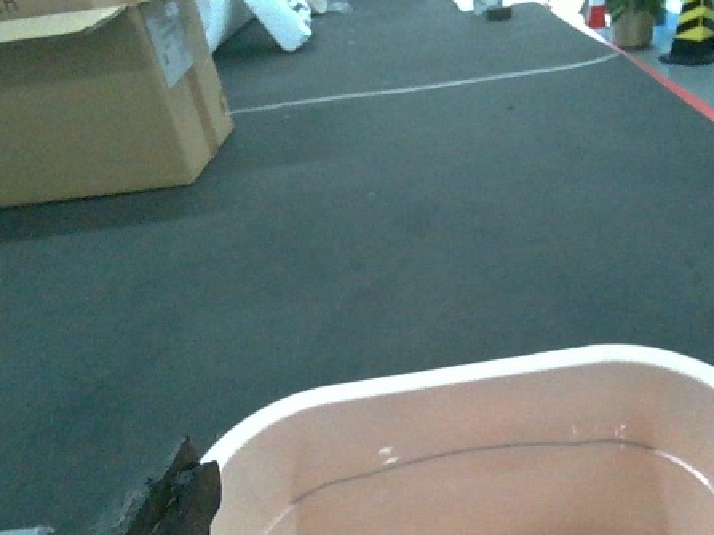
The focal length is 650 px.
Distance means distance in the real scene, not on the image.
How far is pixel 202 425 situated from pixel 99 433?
0.287 feet

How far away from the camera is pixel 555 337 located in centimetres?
53.9

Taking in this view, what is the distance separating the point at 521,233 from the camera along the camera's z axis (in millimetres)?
709

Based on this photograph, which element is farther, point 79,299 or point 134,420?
point 79,299

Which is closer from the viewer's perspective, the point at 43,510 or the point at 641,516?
the point at 641,516

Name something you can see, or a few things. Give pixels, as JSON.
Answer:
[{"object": "brown cardboard carton", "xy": [40, 82]}]

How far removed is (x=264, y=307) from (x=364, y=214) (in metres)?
0.212

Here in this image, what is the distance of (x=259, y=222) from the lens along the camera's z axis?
85.0 cm

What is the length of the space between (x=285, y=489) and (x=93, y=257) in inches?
24.74

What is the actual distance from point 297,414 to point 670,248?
496mm

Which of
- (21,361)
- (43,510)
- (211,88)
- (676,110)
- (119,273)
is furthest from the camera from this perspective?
(211,88)

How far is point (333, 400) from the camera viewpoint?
27.9 cm

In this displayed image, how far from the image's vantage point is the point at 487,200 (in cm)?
79.8

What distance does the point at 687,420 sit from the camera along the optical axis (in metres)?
0.257

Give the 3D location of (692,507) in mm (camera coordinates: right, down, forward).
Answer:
(148, 106, 266)

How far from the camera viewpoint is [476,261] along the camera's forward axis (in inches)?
26.63

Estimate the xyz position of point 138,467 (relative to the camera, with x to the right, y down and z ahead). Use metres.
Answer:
(-0.164, 0.152, 0.495)

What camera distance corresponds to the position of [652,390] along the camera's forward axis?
265 mm
